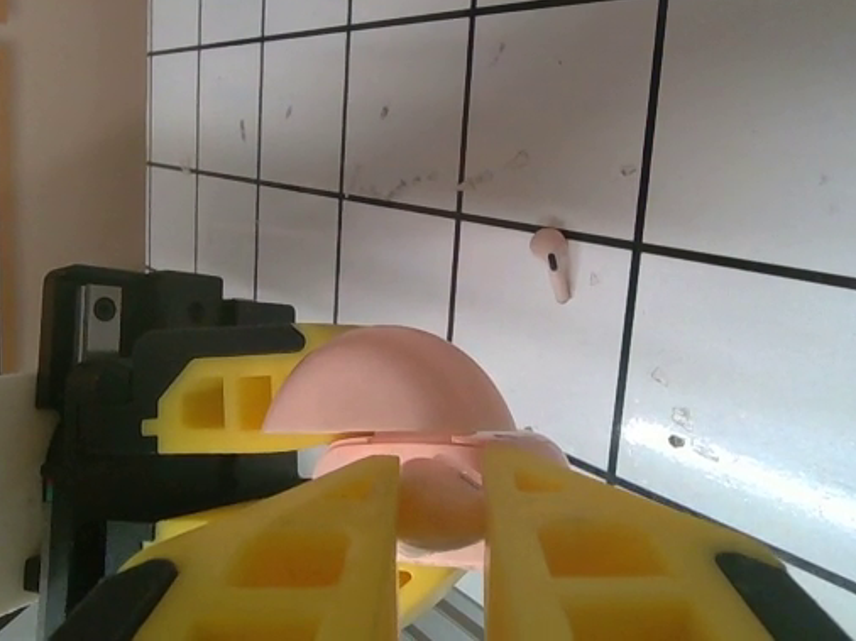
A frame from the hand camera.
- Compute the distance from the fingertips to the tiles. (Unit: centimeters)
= 18.6
